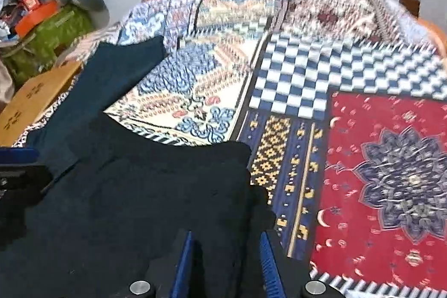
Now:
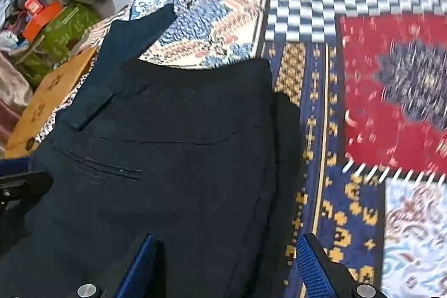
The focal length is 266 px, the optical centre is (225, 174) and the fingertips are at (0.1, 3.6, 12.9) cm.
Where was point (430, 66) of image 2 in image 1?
[418, 163]
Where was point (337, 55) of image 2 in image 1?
[322, 139]
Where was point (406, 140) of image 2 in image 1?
[377, 248]
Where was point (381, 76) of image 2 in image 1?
[364, 170]
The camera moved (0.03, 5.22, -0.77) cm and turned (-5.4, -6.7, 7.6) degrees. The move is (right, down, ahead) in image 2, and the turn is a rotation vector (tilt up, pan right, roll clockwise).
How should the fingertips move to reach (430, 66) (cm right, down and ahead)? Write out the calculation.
Match in image 1: (418, 163)
Lens distortion: too large to triangulate
Estimated depth ≈ 18.9 cm
Right of the camera ≈ 20.6 cm
Down from the camera ≈ -10.8 cm
Offset = (right, down, depth) - fingertips = (20.6, -10.8, 18.9) - (0.1, 3.6, 12.9) = (20.5, -14.4, 6.0) cm
If I closed now, would that point be between the fingertips? no
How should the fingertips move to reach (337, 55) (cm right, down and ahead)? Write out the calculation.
Match in image 1: (322, 139)
Lens distortion: too large to triangulate
Estimated depth ≈ 24.1 cm
Right of the camera ≈ 11.8 cm
Down from the camera ≈ -12.4 cm
Offset = (right, down, depth) - fingertips = (11.8, -12.4, 24.1) - (0.1, 3.6, 12.9) = (11.7, -16.0, 11.2) cm
If I closed now, would that point be between the fingertips? no
